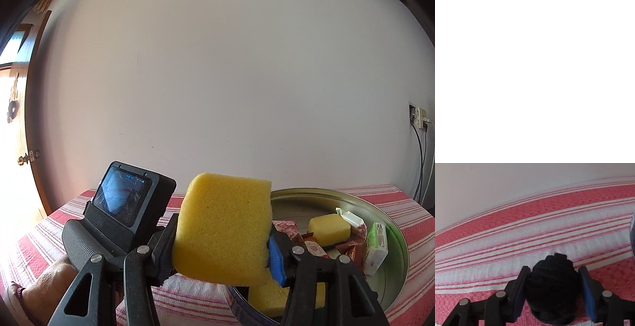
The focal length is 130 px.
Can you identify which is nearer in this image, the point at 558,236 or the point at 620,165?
the point at 558,236

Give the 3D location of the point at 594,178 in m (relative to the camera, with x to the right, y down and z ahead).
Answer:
(0.137, -0.156, 0.254)

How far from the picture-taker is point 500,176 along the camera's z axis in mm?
231

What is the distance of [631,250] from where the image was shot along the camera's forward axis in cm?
12.6

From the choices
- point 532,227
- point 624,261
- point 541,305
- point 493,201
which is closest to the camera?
point 541,305

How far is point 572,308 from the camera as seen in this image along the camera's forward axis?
0.297ft

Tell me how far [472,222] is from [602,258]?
0.256m

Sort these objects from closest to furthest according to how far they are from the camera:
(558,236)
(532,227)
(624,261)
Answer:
1. (624,261)
2. (558,236)
3. (532,227)

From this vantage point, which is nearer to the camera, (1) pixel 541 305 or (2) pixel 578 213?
(1) pixel 541 305

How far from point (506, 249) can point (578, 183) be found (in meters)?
0.209

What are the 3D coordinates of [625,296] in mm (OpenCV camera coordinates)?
(87, 54, 99)

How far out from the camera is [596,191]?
220mm

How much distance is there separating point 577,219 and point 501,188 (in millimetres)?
173

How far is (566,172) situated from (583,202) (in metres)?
0.087

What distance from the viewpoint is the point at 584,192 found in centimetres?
22.6

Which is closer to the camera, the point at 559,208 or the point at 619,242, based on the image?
the point at 619,242

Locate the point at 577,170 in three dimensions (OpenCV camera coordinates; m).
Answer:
(0.086, -0.159, 0.237)

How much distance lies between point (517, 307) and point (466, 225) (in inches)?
9.67

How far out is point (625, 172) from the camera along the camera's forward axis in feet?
0.786

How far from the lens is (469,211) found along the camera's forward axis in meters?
0.278

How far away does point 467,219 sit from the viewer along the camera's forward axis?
0.899 feet

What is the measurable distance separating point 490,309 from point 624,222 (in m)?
0.192

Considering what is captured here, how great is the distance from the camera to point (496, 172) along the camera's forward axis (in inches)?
8.74
